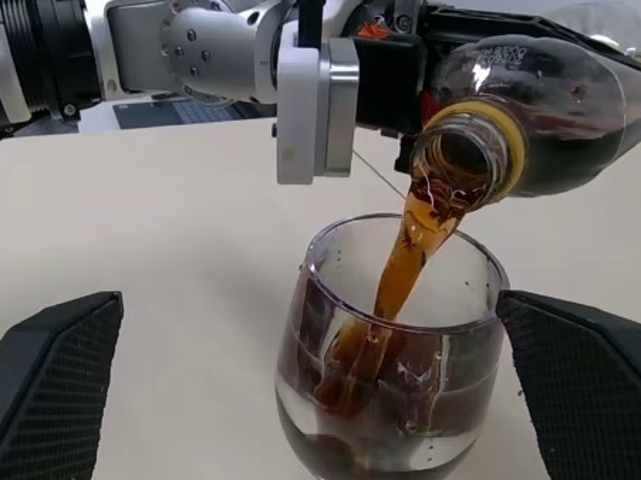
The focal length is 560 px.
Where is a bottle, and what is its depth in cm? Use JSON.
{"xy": [498, 117], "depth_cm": 15.7}
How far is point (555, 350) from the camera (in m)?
0.085
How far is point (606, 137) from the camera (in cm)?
16.2
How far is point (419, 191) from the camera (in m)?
0.163
